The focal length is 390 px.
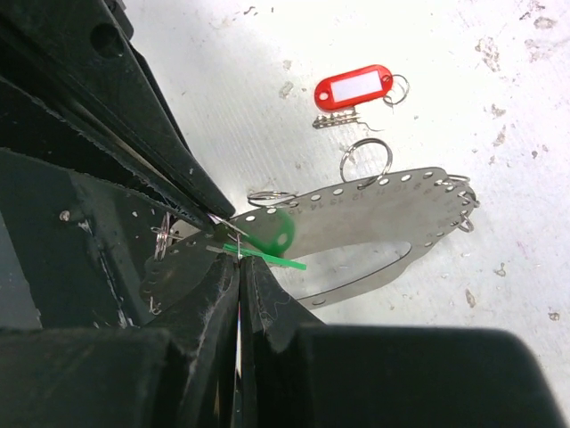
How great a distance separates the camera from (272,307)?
0.294ft

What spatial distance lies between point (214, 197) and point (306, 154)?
0.424 feet

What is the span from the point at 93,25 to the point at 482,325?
0.252 meters

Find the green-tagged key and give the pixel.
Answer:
(270, 230)

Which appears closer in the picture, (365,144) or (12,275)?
(365,144)

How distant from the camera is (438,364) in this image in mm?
34

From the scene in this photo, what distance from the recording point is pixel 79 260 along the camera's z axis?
0.923ft

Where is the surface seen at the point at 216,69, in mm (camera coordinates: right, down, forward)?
(-48, -101, 267)

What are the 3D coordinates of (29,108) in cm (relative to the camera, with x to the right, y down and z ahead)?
(-6.3, -2.6, 8.9)

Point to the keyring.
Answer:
[362, 182]

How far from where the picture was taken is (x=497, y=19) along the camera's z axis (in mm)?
243

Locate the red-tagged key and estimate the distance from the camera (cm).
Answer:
(354, 86), 25.2 cm

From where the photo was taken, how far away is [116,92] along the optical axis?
0.333 ft

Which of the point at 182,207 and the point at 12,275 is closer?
the point at 182,207

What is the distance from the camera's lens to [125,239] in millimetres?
277

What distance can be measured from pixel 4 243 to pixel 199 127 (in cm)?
19.0

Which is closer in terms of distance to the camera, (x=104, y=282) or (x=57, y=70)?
(x=57, y=70)

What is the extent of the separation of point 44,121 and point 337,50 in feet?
0.674

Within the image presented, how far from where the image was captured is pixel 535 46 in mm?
240

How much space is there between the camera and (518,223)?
241 mm
